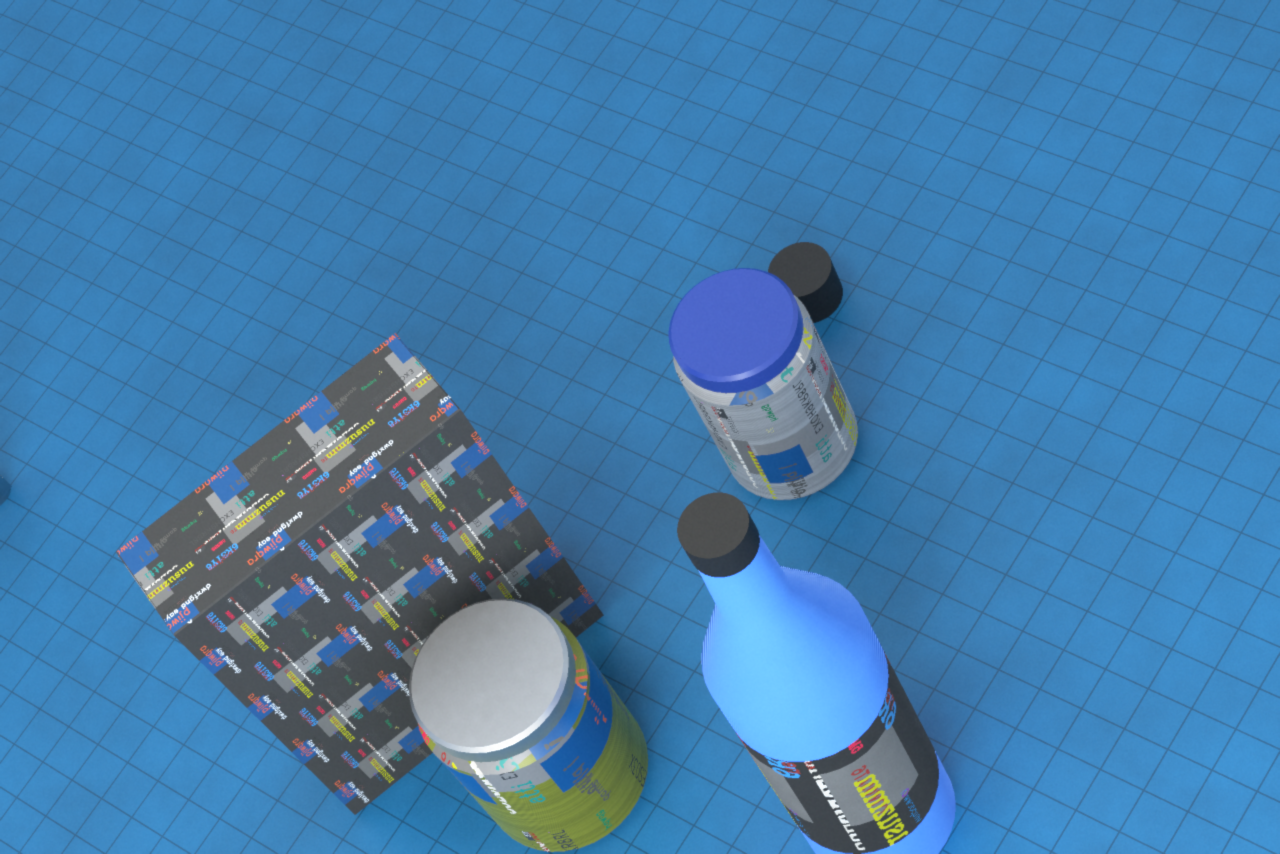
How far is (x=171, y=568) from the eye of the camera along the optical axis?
1.24 m

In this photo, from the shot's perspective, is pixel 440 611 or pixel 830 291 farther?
pixel 830 291

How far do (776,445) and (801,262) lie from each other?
0.14m

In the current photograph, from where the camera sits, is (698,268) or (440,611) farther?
(698,268)

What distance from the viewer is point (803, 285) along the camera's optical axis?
4.759 ft

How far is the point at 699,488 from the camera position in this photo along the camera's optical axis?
1.44 meters

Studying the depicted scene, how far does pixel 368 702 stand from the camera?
1.34 m

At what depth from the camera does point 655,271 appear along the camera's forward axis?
152.1 centimetres

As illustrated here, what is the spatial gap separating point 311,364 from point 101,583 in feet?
0.58

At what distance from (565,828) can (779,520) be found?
20.8 centimetres

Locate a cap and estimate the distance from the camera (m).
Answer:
(809, 278), 1.452 m

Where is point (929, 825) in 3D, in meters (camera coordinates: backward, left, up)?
(-1.268, -0.138, -0.190)

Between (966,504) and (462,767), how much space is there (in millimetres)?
305

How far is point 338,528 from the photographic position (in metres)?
1.24

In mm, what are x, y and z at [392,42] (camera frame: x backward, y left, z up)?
(-1675, 156, 242)

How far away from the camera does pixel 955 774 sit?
1.31 metres

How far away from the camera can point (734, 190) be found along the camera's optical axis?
1.53 meters

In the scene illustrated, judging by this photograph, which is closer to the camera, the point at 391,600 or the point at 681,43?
the point at 391,600
